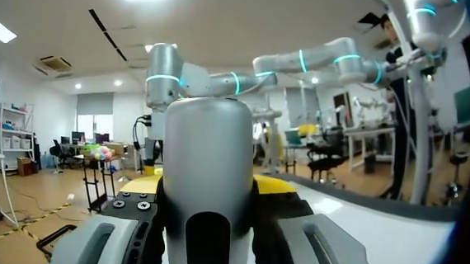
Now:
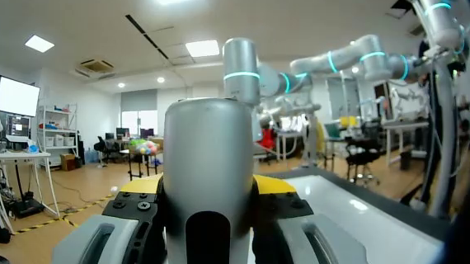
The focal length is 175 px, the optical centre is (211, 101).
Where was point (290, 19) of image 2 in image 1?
[254, 27]
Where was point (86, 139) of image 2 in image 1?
[42, 143]
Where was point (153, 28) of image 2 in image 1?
[115, 26]
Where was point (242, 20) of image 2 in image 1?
[205, 24]
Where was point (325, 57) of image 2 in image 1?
[295, 55]
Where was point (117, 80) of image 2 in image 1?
[74, 80]
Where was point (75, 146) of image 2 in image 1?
[31, 149]
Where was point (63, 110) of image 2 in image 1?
[20, 109]
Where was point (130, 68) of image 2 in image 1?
[88, 68]
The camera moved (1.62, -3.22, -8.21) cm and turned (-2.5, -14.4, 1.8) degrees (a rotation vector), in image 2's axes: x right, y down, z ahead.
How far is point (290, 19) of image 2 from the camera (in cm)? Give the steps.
Match in image 1: (254, 27)
Lens distortion: too large to triangulate
Estimated depth: about 245.1 cm
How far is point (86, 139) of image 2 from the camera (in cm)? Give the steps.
Match in image 1: (42, 143)
Lens distortion: too large to triangulate
Estimated depth: about 416.0 cm
